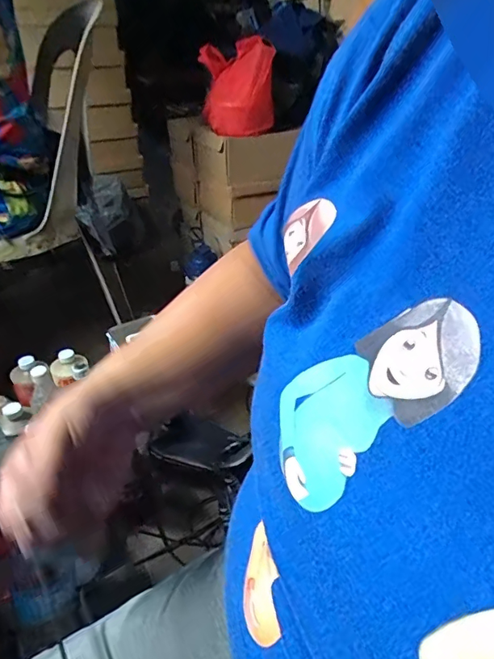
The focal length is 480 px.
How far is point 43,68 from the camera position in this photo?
114.1 cm

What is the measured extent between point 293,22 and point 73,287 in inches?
38.69

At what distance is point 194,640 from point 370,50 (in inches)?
13.44

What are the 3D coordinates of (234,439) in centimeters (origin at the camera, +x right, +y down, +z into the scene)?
(-1.8, 16.2, 70.1)

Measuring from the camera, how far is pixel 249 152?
1.044 meters

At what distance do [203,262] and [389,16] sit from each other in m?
0.932

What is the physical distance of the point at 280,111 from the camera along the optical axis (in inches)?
41.70

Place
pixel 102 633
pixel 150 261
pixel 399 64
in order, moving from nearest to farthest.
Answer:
pixel 399 64
pixel 102 633
pixel 150 261

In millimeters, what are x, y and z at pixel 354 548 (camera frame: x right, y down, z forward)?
(34, 70, 151)

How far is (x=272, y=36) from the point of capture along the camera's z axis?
0.975 m

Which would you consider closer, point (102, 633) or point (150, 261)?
point (102, 633)

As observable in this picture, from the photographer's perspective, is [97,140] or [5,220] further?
[97,140]

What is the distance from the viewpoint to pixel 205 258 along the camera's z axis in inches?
44.15

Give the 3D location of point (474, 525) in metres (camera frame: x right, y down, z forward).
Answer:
(0.063, 0.054, 0.132)

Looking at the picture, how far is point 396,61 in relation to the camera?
0.195m

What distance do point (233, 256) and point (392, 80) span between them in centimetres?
21.9

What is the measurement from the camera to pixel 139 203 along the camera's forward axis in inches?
71.46

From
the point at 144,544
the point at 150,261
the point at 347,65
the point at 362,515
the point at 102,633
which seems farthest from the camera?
the point at 150,261

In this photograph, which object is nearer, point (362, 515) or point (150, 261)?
point (362, 515)

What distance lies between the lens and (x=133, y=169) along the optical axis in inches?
72.90

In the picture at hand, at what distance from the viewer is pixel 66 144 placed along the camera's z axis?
836 mm

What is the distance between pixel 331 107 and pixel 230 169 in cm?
84.8

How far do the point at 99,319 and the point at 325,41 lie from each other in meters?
1.057
